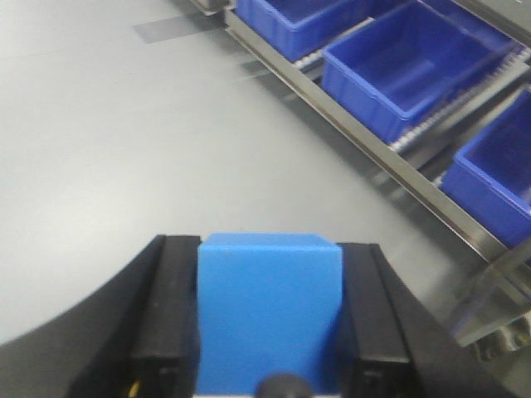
Can the hand, opened 0.07 m, get around the matte mid-blue cube @ (270, 323)?
Answer: Yes.
Estimate how far from the lens the matte mid-blue cube @ (270, 323) is. [meters] Leave out the unit.
Answer: 0.107
